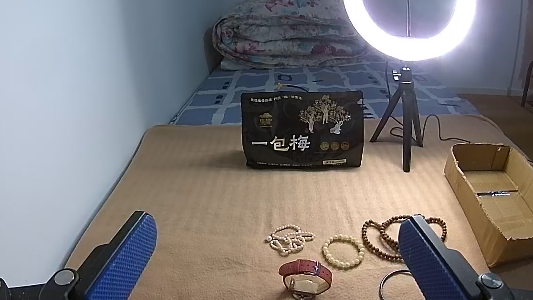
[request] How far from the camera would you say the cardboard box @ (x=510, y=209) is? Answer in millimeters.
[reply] 393 mm
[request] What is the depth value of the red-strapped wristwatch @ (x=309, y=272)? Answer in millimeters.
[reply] 304 mm
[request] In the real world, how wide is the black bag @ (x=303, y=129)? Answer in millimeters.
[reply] 144 mm
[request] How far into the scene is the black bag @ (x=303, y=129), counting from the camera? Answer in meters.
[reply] 0.563 m
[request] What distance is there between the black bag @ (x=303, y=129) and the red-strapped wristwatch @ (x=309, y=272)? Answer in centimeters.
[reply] 30.6 cm
